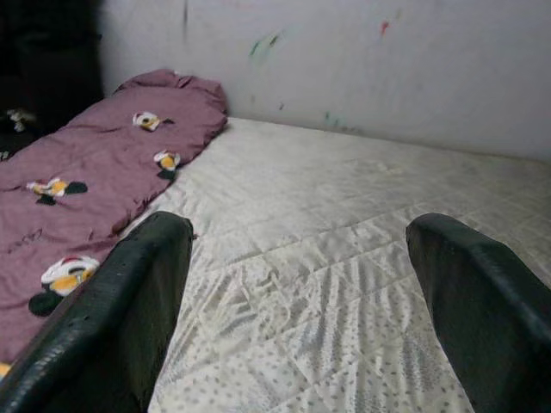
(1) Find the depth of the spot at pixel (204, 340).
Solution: 53.8cm
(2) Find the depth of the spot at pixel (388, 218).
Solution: 86.2cm
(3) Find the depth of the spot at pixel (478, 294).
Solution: 7.1cm
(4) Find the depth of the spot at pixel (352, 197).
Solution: 93.7cm
